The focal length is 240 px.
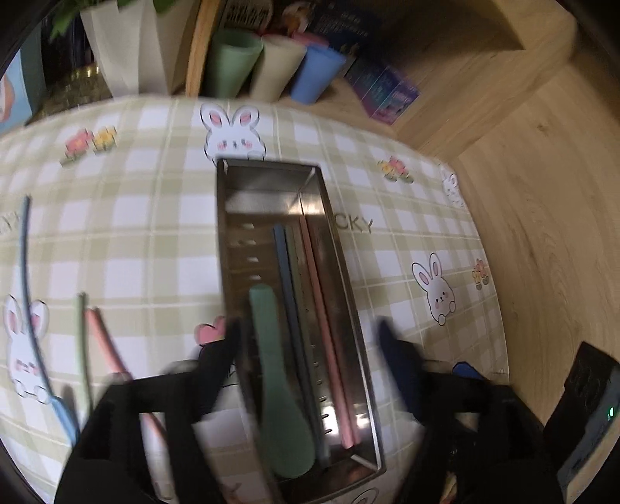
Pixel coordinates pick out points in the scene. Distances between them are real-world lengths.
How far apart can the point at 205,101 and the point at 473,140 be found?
1.720ft

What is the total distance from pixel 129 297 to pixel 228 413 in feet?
0.386

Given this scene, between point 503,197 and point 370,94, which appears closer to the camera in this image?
point 503,197

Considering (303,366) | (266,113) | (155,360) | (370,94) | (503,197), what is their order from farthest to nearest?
(370,94) → (503,197) → (266,113) → (303,366) → (155,360)

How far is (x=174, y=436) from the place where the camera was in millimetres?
45

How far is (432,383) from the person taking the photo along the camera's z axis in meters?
0.072

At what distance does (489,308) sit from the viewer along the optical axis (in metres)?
0.348

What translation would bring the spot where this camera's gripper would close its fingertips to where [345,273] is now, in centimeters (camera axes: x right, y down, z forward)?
(2.9, -2.3, 5.5)

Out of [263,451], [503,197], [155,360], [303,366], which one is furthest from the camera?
[503,197]

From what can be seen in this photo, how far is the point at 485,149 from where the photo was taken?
37.5 centimetres

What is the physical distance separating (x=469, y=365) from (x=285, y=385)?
16.2 centimetres

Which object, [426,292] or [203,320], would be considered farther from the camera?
[426,292]

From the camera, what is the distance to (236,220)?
0.681 feet

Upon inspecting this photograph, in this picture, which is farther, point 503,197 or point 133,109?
point 503,197

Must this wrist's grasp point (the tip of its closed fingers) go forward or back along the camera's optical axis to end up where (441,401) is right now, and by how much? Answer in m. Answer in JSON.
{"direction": "back", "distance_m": 0.069}

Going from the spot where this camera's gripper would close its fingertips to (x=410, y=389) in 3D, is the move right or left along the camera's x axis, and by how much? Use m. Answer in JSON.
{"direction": "right", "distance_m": 0.039}

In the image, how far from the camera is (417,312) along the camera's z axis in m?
0.258

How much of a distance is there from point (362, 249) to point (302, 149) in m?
0.143

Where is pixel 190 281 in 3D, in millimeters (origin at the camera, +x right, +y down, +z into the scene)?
(-94, 18, 172)

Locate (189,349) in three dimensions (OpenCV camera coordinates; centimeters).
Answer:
(-8.9, 6.8, 15.3)

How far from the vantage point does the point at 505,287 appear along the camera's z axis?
0.367 meters

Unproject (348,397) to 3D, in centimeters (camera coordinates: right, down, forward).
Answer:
(3.4, 12.0, 17.8)

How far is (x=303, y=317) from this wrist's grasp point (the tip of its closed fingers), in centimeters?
6.9

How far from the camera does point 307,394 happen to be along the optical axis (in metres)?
0.172

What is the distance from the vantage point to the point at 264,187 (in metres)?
0.223

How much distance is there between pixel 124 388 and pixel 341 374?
172 mm
